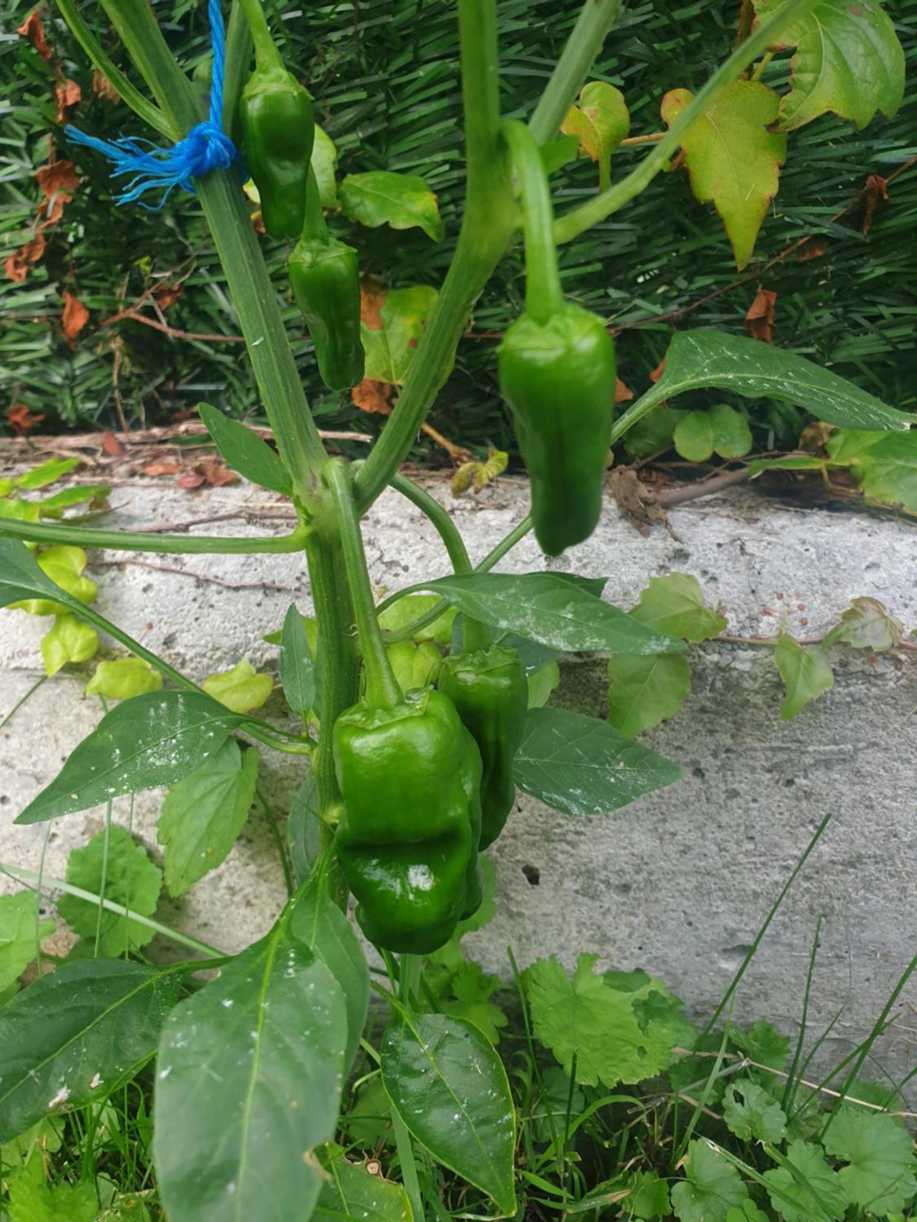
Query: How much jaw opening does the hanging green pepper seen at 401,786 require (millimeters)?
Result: 43
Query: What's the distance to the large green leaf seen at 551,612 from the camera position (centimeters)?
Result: 37.2
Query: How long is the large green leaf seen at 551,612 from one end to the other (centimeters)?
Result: 8.0
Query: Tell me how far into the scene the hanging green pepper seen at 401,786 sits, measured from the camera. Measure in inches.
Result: 14.7
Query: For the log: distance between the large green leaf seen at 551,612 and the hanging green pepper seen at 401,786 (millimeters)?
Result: 70
